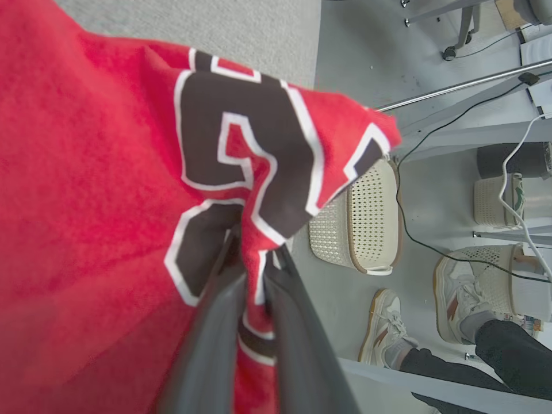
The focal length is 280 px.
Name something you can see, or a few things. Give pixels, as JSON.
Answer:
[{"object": "garment", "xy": [19, 173]}]

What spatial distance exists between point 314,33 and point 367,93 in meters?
1.06

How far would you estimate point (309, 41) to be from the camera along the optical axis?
9.77 inches

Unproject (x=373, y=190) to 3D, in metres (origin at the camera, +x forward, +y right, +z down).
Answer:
(0.766, 0.250, -0.044)

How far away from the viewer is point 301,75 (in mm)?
237

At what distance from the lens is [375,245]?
2.510ft

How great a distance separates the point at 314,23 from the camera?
0.26 meters

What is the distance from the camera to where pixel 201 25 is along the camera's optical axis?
0.17 metres

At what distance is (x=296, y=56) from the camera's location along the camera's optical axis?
9.20 inches

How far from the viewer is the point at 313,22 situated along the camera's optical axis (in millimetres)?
254

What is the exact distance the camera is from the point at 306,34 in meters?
0.24

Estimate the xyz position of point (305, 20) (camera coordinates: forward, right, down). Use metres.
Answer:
(0.245, 0.025, -0.162)
